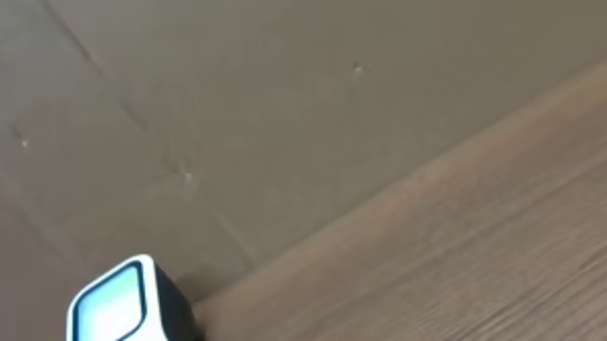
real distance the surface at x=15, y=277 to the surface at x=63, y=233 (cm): 7
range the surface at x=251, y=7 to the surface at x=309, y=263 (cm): 24
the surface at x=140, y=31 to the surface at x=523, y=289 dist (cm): 40
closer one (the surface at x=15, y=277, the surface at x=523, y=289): surface at x=523, y=289
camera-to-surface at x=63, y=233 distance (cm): 68
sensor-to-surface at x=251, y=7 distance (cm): 59
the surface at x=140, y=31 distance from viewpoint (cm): 60
